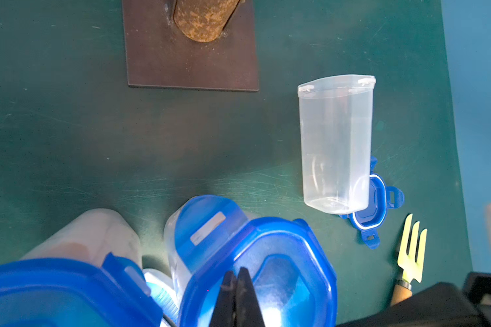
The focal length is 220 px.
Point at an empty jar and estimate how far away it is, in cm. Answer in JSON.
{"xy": [335, 142], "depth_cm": 22.5}
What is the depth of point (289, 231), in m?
0.106
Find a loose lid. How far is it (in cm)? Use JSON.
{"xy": [375, 204], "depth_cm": 34.4}
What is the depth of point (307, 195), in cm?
25.8
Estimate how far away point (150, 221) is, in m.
0.216
